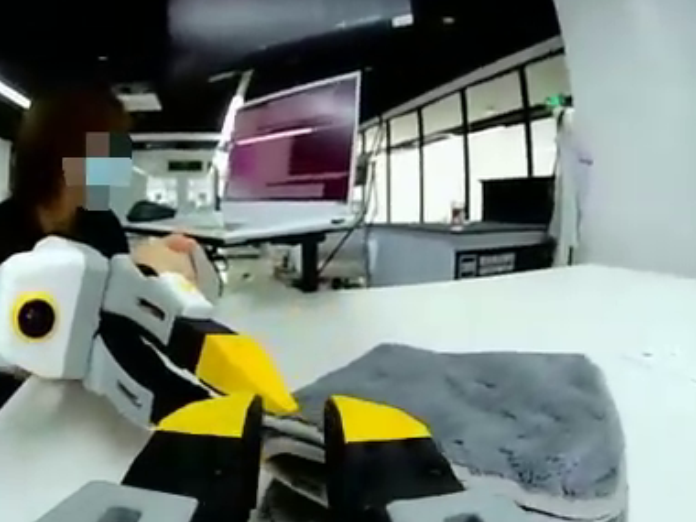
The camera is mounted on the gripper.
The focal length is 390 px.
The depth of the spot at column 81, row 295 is 17.3 cm.
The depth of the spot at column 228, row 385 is 16.1 cm.
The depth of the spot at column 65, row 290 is 16.3 cm.
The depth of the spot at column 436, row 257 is 247.4 cm.
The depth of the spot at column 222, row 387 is 16.2 cm.
